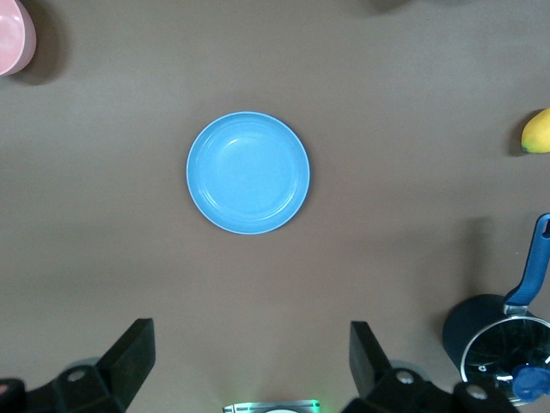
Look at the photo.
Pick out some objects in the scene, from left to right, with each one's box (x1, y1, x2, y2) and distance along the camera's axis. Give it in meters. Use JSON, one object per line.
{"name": "blue plate", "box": [186, 112, 310, 235], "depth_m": 0.553}
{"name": "saucepan with blue handle", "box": [443, 213, 550, 405], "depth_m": 0.587}

